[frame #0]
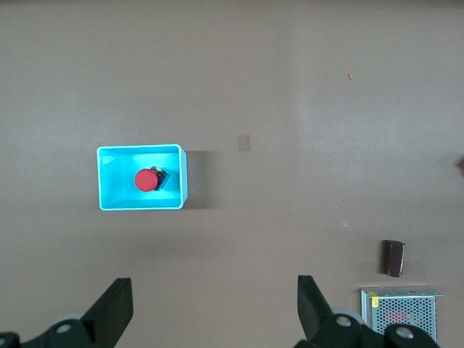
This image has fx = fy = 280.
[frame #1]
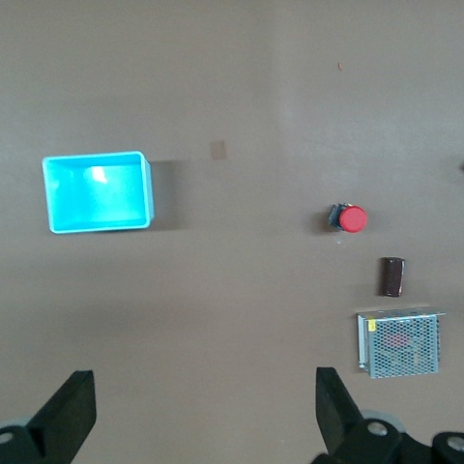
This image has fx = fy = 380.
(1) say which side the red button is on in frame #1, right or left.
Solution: Right.
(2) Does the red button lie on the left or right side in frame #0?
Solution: Left.
